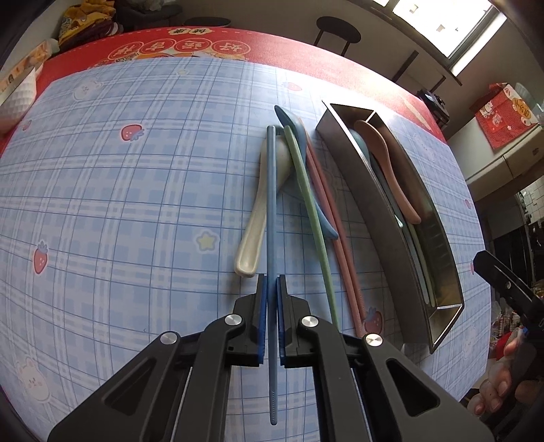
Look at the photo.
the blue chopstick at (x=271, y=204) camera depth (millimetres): 131
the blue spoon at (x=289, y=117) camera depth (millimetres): 189
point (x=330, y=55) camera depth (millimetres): 363
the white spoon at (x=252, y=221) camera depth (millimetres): 160
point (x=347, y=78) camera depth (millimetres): 326
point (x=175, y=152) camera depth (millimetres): 171
